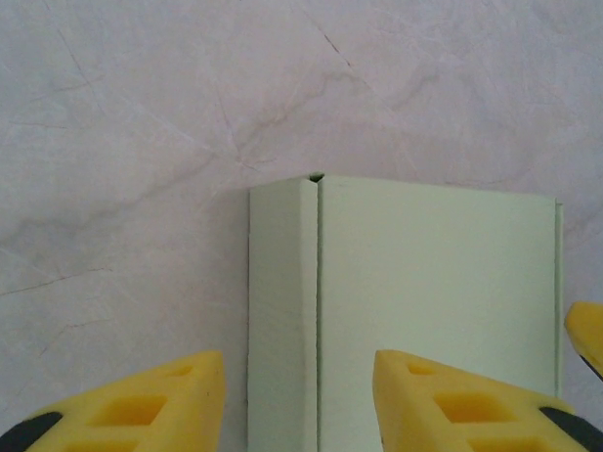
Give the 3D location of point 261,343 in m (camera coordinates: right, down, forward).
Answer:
(-0.014, 0.042, 0.135)

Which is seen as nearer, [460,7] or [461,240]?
[461,240]

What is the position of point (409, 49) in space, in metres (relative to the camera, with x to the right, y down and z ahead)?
(0.054, -0.088, 0.191)

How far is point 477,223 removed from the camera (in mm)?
154

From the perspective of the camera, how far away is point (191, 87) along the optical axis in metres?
0.132

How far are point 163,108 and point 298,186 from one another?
54 millimetres

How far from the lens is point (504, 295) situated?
165mm

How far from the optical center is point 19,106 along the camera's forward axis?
0.348 ft

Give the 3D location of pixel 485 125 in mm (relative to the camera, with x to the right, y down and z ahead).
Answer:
(108, -59, 226)

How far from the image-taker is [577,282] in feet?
0.948

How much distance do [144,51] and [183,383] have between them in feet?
0.346

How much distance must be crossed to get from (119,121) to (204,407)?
9.1 centimetres

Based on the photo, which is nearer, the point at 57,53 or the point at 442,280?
the point at 57,53

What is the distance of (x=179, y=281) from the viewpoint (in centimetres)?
13.0

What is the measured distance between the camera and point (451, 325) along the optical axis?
0.146m

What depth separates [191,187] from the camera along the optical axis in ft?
0.435

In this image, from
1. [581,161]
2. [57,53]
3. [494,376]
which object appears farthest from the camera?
[581,161]

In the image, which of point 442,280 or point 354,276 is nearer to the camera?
point 354,276

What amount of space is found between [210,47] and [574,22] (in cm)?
29.3

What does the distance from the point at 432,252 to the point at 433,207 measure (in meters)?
0.016

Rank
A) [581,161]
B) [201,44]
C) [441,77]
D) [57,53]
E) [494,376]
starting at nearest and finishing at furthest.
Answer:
[57,53]
[201,44]
[494,376]
[441,77]
[581,161]

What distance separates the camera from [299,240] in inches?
4.54

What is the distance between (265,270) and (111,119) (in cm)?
6.9
